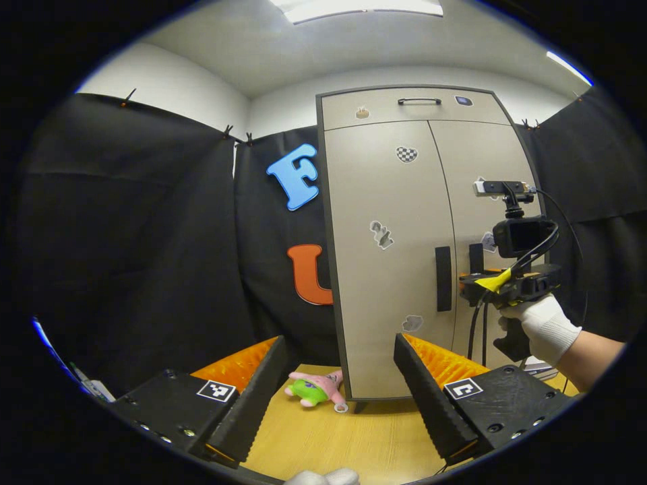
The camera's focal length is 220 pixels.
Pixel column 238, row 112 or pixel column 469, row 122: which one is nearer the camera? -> The nearer one is pixel column 469, row 122.
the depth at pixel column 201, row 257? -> Close to 0.759 metres.
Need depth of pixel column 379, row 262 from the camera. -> 0.414 metres.
